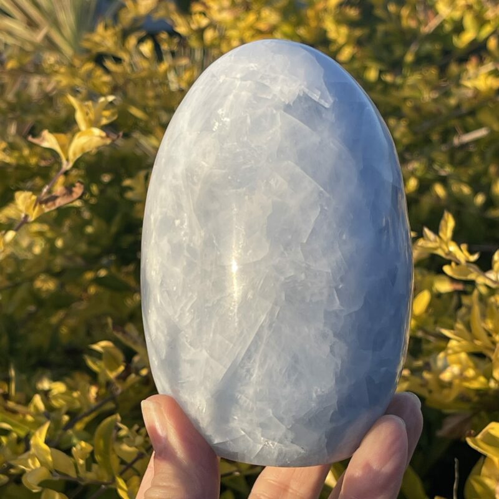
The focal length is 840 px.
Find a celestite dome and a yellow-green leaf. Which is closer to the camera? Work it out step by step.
Celestite dome: at (276, 258), depth ≈ 27.9 cm
Yellow-green leaf: at (106, 445), depth ≈ 33.1 cm
Compare the depths: 27.9 < 33.1
Answer: celestite dome
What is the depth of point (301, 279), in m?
0.280
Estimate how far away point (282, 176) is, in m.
0.279
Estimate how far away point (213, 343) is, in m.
0.287
